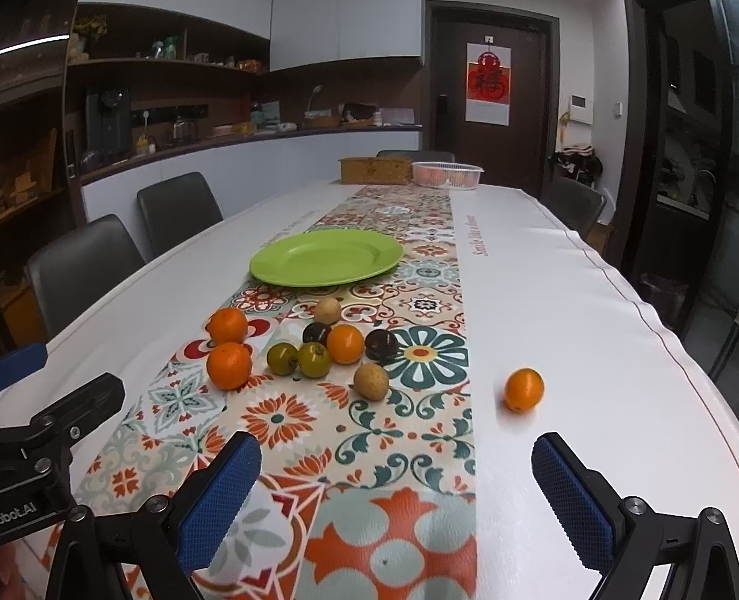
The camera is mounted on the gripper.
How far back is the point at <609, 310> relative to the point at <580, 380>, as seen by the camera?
10.9 cm
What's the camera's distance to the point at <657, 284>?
154.6 cm
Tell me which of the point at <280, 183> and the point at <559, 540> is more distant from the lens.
the point at <280, 183>
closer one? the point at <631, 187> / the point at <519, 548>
the point at <519, 548>
